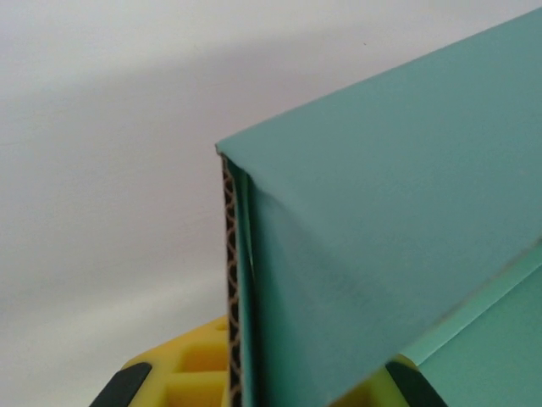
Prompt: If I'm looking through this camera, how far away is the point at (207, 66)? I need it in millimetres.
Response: 287

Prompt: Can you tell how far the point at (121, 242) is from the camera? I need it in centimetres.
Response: 22.7

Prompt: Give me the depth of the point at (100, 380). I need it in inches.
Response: 7.9

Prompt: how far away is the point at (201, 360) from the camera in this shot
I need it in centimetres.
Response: 7.2

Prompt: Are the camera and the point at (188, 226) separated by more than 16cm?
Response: yep

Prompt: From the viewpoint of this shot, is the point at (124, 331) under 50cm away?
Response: yep

